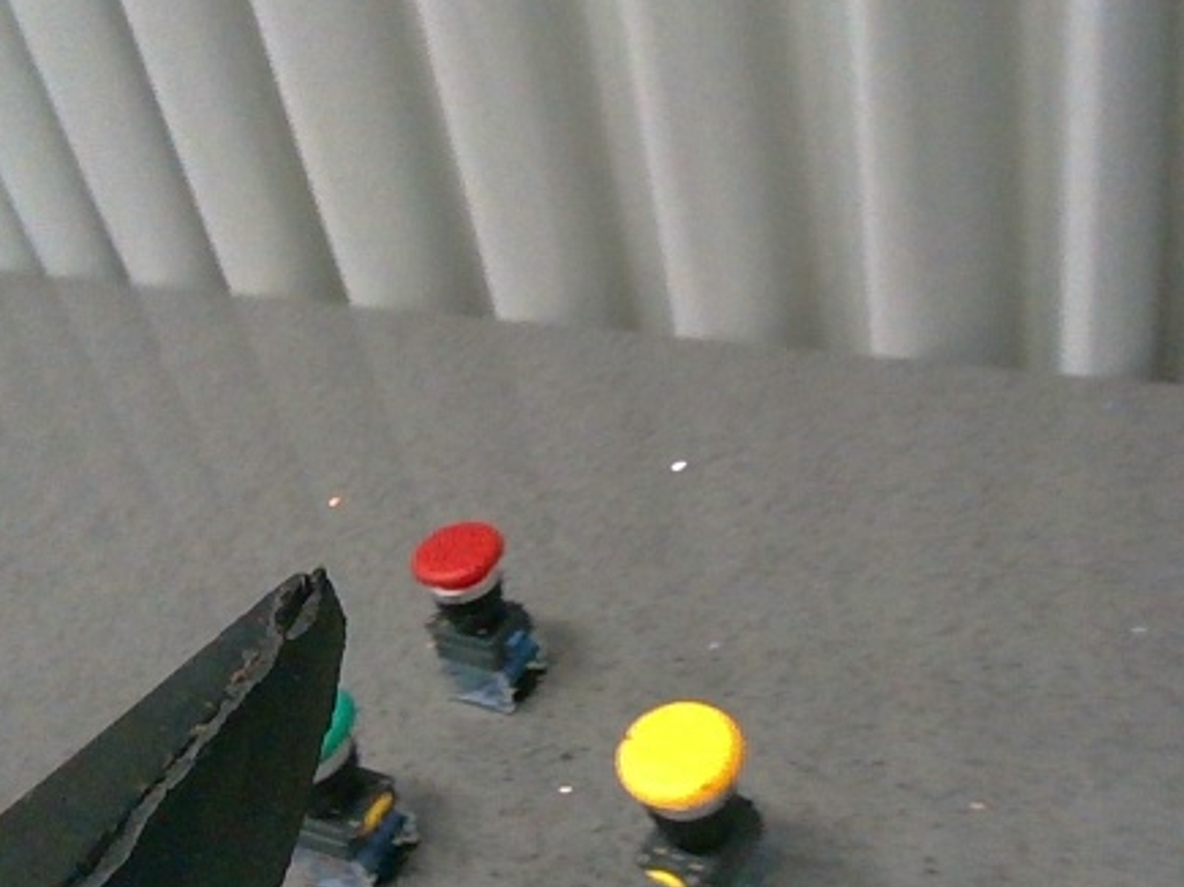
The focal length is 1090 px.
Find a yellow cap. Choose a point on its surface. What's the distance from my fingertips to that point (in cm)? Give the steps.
Where the fingertips would meet: at (742, 599), depth ≈ 10.0 cm
Yellow cap: at (676, 763), depth ≈ 32.1 cm
Forward = object depth − fingertip depth = 32.1 − 10.0 = 22.1 cm
Right of the fingertips ≈ -0.2 cm
Down from the fingertips ≈ 9.9 cm
Straight-line distance = √(forward² + right² + down²) = √(22.1² + (-0.2)² + 9.9²) = 24.2 cm
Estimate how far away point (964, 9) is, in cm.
58.8
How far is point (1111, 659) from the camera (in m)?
0.426
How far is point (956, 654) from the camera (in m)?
0.442
